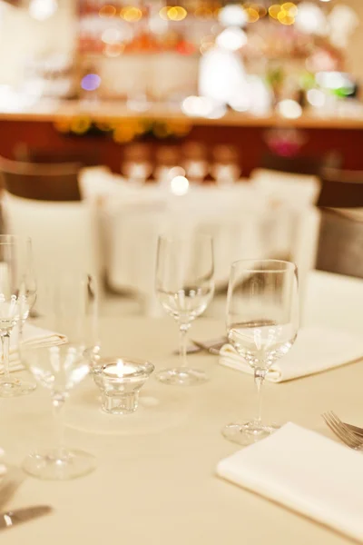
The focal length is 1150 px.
[request] What's the grasp width for the stemmed wine glass at <63, 364>? Use meters.
[reply] About 0.06 m.
[request] Looking at the picture, what's the actual width of the glass candle cup at <120, 382>? Use meters.
[reply] About 0.06 m.
[request] How long is the lit tea light candle at <120, 370> at its longest point? Use meters.
[reply] About 0.04 m.
[request] distance from camera to the stemmed wine glass at <63, 364>? Use meters.
[reply] About 1.09 m.
